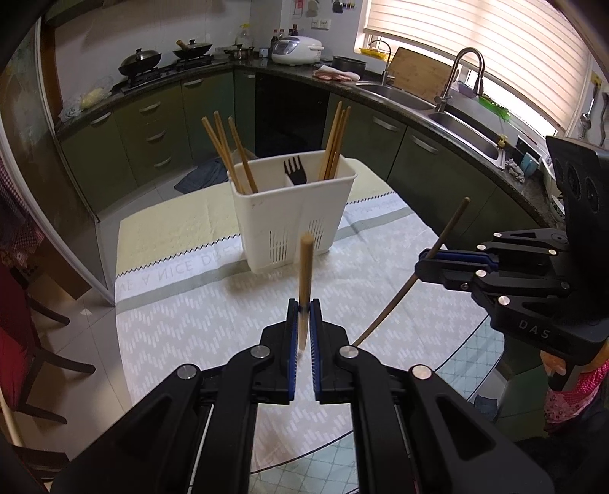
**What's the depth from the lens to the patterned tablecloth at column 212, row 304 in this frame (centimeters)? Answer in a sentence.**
The patterned tablecloth at column 212, row 304 is at a depth of 30.8 centimeters.

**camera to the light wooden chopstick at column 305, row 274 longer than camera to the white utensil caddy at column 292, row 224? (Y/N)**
N

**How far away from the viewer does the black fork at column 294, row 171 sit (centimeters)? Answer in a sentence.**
From the lens, the black fork at column 294, row 171 is about 28.7 centimeters away.

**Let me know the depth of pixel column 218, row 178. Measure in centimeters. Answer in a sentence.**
Pixel column 218, row 178 is at a depth of 159.3 centimeters.

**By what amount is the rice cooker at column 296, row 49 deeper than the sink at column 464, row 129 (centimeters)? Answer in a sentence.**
In this image, the rice cooker at column 296, row 49 is behind the sink at column 464, row 129 by roughly 19.0 centimeters.

